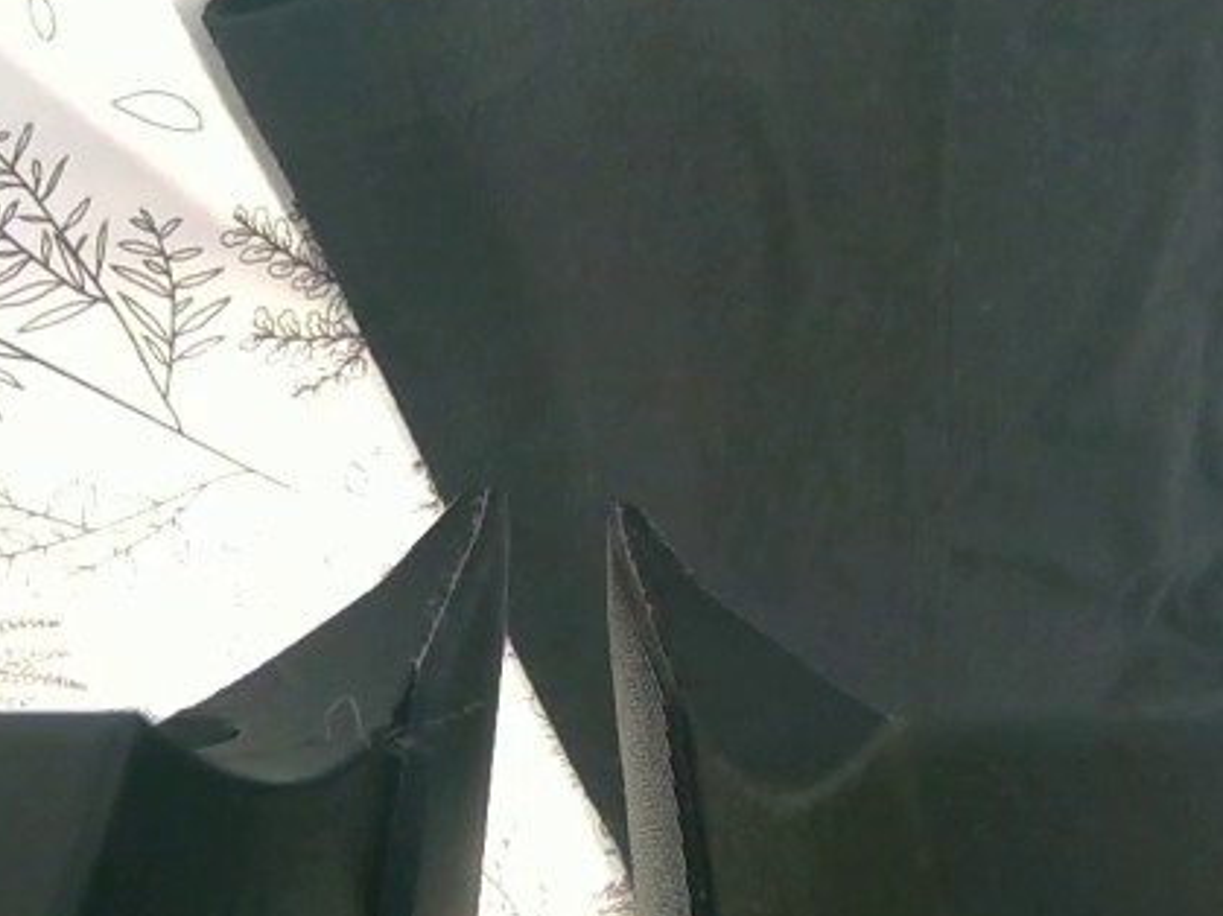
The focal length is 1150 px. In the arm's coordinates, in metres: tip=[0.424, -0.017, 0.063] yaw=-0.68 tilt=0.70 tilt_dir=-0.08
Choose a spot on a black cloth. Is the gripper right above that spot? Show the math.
Black cloth: pixel (894, 156)
Going straight down, the gripper lands at: (383, 384)
Error right in the picture ≈ 0.111 m
Error up in the picture ≈ 0.019 m
Picture right, in the arm's axes = (cos(yaw), sin(yaw)) = (cos(-0.68), sin(-0.68)) = (0.778, -0.629)
Picture up, in the arm's axes = (-sin(yaw), cos(yaw)) = (0.629, 0.778)
Move = error right × picture right + error up × picture up = 0.111 × (0.778, -0.629) + 0.019 × (0.629, 0.778) = (0.098, -0.055) m
Target = tip + move = (0.424, -0.017) + (0.098, -0.055) = (0.522, -0.072) m
Distance to move = √(0.098² + (-0.055)²) = 0.112 m
Lined up (within 0.02 m)? 0.112 ≥ 0.02, so no
